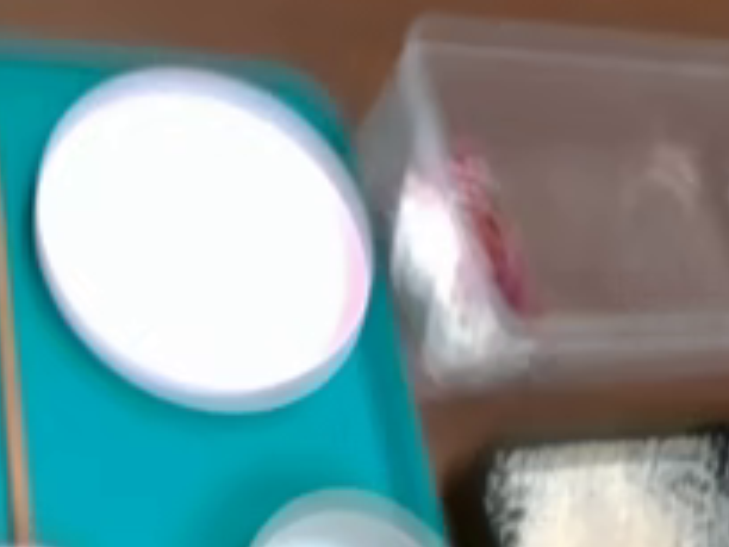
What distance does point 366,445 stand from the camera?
0.608 meters

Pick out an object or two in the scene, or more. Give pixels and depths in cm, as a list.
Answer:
- plate (201,234): 60.8 cm

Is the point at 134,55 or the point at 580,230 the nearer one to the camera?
the point at 134,55

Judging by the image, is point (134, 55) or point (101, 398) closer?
point (101, 398)

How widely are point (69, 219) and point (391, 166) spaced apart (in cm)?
18.4

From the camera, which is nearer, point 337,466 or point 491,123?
point 337,466

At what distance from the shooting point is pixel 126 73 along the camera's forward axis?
62.5 centimetres

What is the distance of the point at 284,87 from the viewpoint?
679 mm

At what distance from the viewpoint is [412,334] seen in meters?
0.644

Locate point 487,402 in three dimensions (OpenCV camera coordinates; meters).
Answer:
(0.068, 0.072, 0.665)

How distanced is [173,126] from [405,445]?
20.8cm

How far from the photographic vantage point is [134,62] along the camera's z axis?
63.0 cm

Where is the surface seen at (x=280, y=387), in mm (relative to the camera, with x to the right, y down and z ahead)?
(-43, 56, 578)

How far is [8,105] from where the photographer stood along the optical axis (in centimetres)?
59.0

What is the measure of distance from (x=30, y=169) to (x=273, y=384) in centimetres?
16.5

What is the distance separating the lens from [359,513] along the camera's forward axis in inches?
21.70

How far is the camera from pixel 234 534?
1.811ft

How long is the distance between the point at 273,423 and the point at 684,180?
1.256ft
